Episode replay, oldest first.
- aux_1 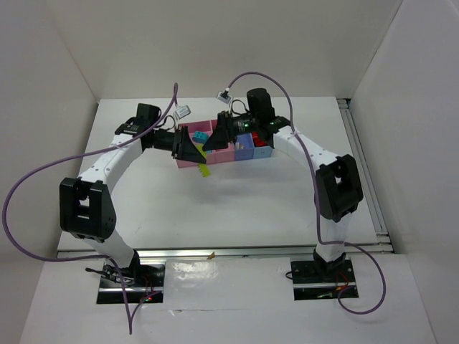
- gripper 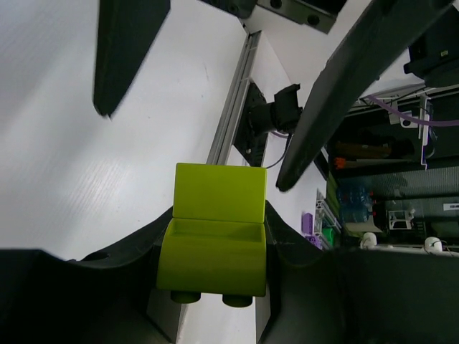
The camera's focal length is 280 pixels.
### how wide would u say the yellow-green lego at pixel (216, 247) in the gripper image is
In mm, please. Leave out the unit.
33

